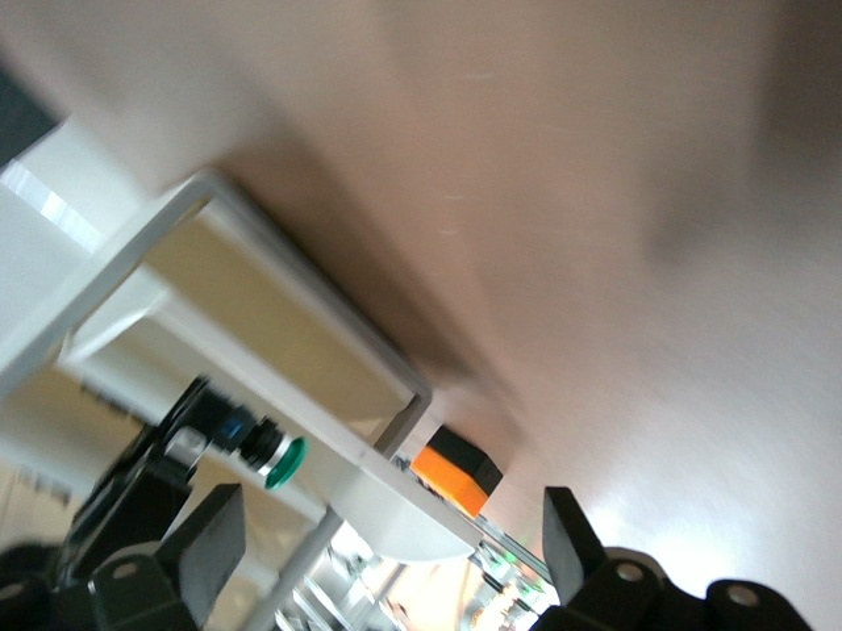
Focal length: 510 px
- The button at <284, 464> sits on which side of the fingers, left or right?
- To center on the button at <284, 464>, the arm must translate left.
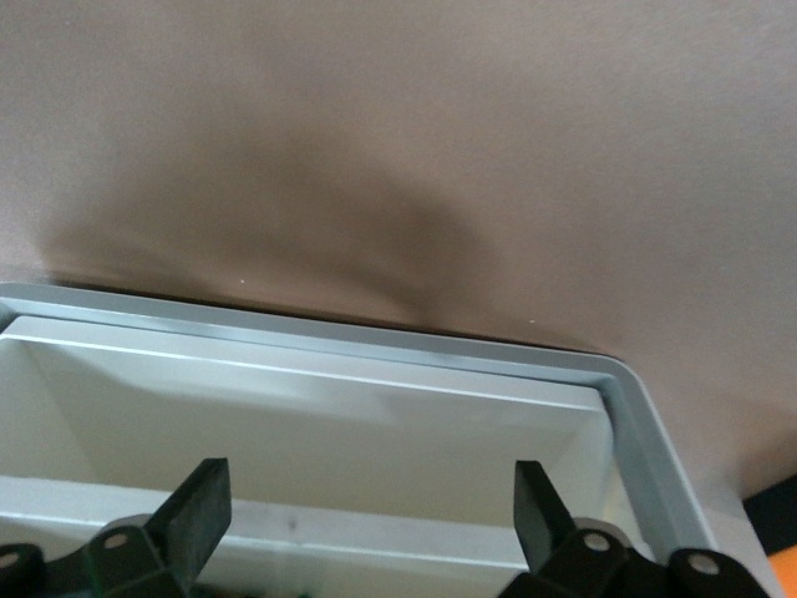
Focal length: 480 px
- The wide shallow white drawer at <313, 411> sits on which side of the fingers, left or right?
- To center on the wide shallow white drawer at <313, 411>, the arm must translate left.
